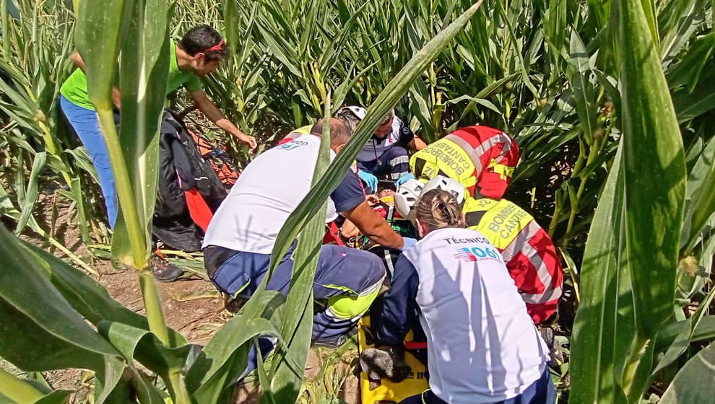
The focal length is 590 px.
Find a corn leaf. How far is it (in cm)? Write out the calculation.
Location: (87, 293)
Endpoints: (18, 247), (180, 345)
Span in pixels = √((180 - 18)² + (345 - 247)²) = 189 px
Actual span ≈ 32.5 cm
Distance from the camera = focal length × actual span / span in pixels = 590 × 32.5 / 189 = 101.5 cm
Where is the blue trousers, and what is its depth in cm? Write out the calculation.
Location: (329, 286)
Endpoints: (218, 288), (378, 288)
Span in pixels = 378 - 218 = 160 px
Actual span ≈ 70.1 cm
Distance from the camera = focal length × actual span / span in pixels = 590 × 70.1 / 160 = 258.5 cm
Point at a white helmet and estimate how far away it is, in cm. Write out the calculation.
Location: (446, 187)
Endpoints: (427, 181), (464, 192)
Span in pixels = √((464 - 427)² + (192 - 181)²) = 39 px
Actual span ≈ 15.6 cm
Distance from the camera = focal length × actual span / span in pixels = 590 × 15.6 / 39 = 236.0 cm
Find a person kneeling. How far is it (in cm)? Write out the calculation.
Location: (266, 218)
Endpoints: (245, 170), (360, 315)
Span in pixels = √((360 - 245)² + (315 - 170)²) = 185 px
Actual span ≈ 77.3 cm
Distance from the camera = focal length × actual span / span in pixels = 590 × 77.3 / 185 = 246.5 cm
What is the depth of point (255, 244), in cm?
241.2
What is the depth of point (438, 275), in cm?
202.5
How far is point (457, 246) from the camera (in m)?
2.013
